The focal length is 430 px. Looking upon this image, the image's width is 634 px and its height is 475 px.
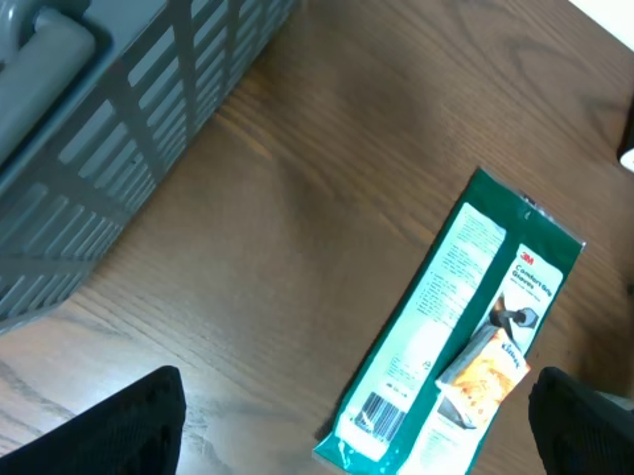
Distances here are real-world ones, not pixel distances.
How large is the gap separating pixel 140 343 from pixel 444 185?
29.8 cm

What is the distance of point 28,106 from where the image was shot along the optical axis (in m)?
0.113

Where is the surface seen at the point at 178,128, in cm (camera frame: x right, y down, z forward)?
(-8.1, -6.5, 26.3)

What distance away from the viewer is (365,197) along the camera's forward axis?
39.2 cm

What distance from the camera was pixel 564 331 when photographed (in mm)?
415

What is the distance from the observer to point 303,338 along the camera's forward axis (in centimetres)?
36.8

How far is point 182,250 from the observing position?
1.178 ft

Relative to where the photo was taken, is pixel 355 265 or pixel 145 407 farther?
pixel 355 265

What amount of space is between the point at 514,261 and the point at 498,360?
0.332ft

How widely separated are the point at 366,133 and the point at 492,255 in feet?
0.545

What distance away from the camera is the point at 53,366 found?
0.334 metres

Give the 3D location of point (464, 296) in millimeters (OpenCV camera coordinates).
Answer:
(136, 54, 384)

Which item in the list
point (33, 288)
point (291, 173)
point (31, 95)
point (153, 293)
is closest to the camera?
point (31, 95)

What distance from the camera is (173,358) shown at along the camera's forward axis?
348 millimetres

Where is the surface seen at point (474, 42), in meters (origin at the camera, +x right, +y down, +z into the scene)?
(0.166, -0.205, 0.434)

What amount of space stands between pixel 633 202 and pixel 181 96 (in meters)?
0.483

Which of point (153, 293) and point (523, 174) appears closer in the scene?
point (153, 293)

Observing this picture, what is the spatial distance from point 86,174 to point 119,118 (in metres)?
0.027

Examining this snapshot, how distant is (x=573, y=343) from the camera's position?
0.415 meters

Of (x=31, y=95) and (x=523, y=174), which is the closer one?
(x=31, y=95)

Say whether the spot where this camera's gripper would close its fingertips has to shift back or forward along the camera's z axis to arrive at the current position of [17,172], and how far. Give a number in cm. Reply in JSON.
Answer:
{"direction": "forward", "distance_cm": 3.4}

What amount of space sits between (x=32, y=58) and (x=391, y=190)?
12.50 inches

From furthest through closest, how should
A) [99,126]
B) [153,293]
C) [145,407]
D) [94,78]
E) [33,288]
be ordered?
1. [153,293]
2. [33,288]
3. [99,126]
4. [94,78]
5. [145,407]

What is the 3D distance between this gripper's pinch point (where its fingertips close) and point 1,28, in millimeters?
117

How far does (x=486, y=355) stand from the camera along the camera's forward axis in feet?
1.155

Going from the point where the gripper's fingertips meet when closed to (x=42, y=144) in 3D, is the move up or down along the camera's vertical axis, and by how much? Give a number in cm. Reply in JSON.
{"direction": "up", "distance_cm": 6.1}

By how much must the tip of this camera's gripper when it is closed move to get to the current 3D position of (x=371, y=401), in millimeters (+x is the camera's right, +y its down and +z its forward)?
(38, 105, 263)
